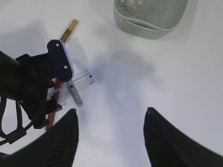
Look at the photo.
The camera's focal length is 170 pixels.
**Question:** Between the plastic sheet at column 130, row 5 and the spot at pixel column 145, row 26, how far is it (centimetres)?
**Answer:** They're about 9.5 centimetres apart.

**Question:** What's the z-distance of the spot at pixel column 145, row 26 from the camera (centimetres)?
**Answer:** Estimated at 36.4 centimetres.

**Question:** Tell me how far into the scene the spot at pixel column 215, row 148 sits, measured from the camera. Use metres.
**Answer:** About 0.404 metres.

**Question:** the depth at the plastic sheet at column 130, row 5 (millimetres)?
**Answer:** It's roughly 425 millimetres from the lens.

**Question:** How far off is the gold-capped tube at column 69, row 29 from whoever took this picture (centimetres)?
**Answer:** The gold-capped tube at column 69, row 29 sits about 42.8 centimetres away.

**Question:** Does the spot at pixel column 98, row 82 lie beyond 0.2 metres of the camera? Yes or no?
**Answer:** Yes

